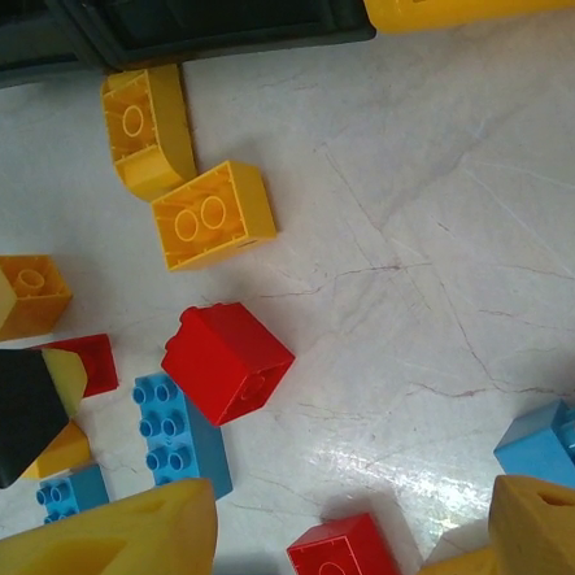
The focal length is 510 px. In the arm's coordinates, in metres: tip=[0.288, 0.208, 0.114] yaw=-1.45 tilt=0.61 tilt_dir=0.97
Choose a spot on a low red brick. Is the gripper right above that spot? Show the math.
Low red brick: at (348, 565)
Where the gripper would land: (483, 390)
Gap right in the picture ≈ -0.048 m
Gap up in the picture ≈ -0.069 m
Picture right, in the arm's axes = (cos(yaw), sin(yaw)) = (cos(-1.45), sin(-1.45)) = (0.121, -0.993)
Picture up, in the arm's axes = (-sin(yaw), cos(yaw)) = (0.993, 0.121)
Move = gap right × picture right + gap up × picture up = -0.048 × (0.121, -0.993) + (-0.069) × (0.993, 0.121) = (-0.074, 0.039) m
Goal = tip + move = (0.288, 0.208) + (-0.074, 0.039) = (0.214, 0.247) m
Length of the move = √((-0.074)² + 0.039²) = 0.084 m
Lined up (within 0.02 m)? 0.084 ≥ 0.02, so no
